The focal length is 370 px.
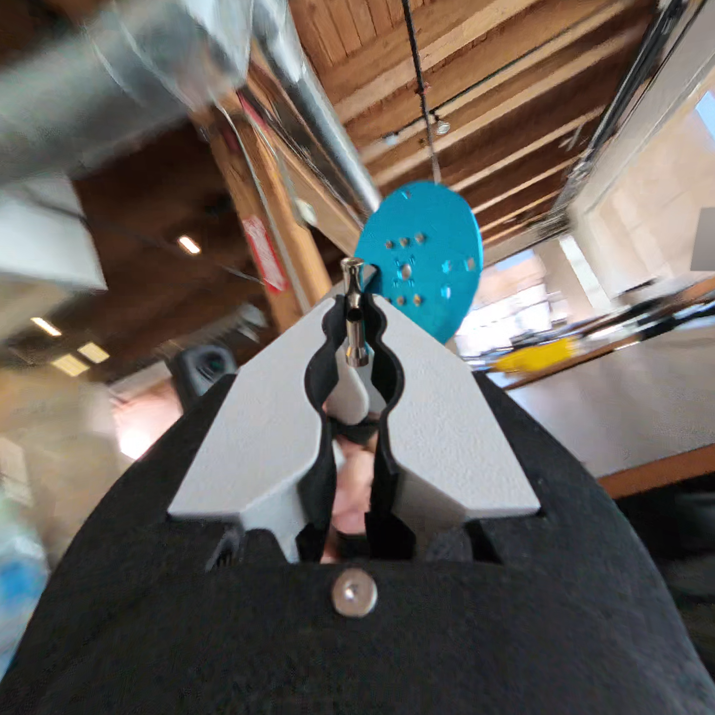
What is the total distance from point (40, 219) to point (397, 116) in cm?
291.9

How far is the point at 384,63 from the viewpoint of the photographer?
2.652 metres

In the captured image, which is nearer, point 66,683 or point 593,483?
point 66,683

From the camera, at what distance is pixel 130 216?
3279 mm

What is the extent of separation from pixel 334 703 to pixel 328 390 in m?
0.072

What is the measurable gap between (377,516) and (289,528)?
0.138 metres

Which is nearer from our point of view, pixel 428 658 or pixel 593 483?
pixel 428 658

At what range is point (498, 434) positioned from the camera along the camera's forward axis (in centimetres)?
7.9

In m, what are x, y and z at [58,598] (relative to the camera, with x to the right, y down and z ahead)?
(-0.042, 0.034, 0.056)

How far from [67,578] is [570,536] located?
7.7cm

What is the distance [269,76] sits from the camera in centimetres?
198.7

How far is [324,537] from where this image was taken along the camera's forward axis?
0.210 meters

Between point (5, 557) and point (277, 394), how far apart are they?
7.848ft

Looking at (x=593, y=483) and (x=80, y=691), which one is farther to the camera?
(x=593, y=483)

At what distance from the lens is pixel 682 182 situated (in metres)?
4.783

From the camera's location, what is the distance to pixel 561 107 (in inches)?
176.78

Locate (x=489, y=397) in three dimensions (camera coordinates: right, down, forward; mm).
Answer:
(31, 9, 88)

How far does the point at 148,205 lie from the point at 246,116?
1.684 m

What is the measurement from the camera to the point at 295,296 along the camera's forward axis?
197.2 cm

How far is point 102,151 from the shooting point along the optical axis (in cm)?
166.7

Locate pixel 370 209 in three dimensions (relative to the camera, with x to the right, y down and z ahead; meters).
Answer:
(0.143, -1.579, 3.851)
